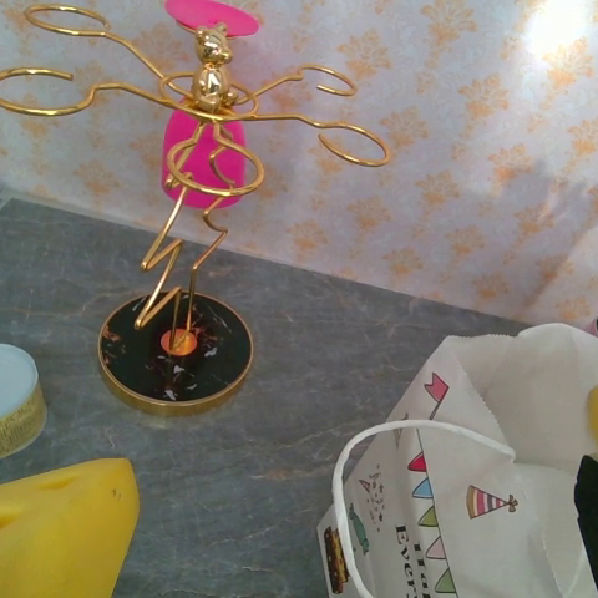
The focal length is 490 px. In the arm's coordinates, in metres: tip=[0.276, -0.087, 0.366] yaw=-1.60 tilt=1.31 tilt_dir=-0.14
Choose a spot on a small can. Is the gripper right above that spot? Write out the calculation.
Small can: pixel (0, 410)
Going straight down, the gripper lands: below the image
Offset right in the image: about -0.180 m
Offset up in the image: about 0.172 m
Image right, in the arm's axes = (cos(yaw), sin(yaw)) = (cos(-1.60), sin(-1.60)) = (-0.029, -1.000)
Image up, in the arm's axes = (-sin(yaw), cos(yaw)) = (1.000, -0.029)
Move = offset right * image right + offset up * image up = -0.180 * (-0.029, -1.000) + 0.172 * (1.000, -0.029) = (0.177, 0.175) m
New position = tip + move = (0.276, -0.087) + (0.177, 0.175) = (0.453, 0.088) m
Length of the move = sqrt(0.177^2 + 0.175^2) = 0.249 m
Lined up (within 0.02 m)? 0.249 >= 0.02, so no
